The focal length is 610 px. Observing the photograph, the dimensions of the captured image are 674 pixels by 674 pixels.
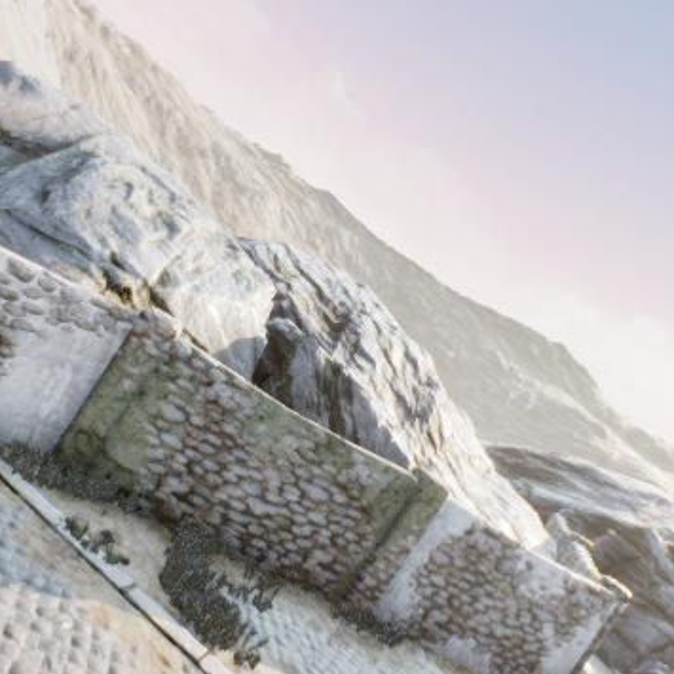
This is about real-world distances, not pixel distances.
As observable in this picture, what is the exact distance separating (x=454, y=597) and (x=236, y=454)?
19.3ft

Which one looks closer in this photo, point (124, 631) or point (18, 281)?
point (124, 631)

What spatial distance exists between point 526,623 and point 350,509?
5.32 meters

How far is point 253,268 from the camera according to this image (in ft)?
53.2

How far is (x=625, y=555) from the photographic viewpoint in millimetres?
23418

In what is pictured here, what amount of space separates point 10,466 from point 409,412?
13043 millimetres

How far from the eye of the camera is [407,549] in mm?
12416

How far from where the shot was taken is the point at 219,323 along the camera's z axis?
13.5 m

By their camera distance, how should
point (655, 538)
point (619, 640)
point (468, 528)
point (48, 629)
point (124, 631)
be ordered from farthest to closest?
point (655, 538)
point (619, 640)
point (468, 528)
point (124, 631)
point (48, 629)

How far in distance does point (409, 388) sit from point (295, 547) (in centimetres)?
1038

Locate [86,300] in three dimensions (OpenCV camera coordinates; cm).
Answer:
(-411, -59, 990)

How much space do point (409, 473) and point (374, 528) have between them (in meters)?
1.30

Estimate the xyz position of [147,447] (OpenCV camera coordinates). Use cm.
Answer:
(-337, 196, 1078)

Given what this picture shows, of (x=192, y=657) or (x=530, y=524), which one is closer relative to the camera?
(x=192, y=657)

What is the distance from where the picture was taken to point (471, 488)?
2091 centimetres

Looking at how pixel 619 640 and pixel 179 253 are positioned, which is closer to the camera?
pixel 179 253

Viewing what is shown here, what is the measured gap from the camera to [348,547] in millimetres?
12230

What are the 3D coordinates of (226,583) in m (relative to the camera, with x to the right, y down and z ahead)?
(-1.86, 4.16, 10.26)

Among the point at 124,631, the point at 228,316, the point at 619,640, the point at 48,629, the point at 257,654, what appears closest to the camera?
the point at 48,629

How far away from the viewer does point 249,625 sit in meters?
9.78

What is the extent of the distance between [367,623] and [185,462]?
503 cm

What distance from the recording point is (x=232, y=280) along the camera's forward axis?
47.9 feet

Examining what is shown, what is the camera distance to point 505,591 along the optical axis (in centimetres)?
1347
